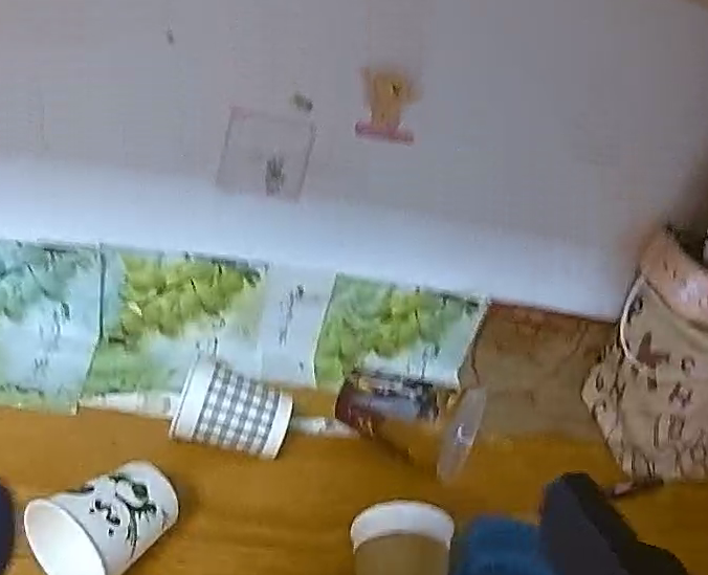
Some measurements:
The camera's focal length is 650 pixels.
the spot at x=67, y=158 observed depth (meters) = 0.496
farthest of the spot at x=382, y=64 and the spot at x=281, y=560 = spot at x=382, y=64
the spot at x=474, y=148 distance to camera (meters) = 0.551
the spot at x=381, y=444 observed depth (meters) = 0.547
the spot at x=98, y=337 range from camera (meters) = 0.583
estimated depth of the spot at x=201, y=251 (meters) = 0.560
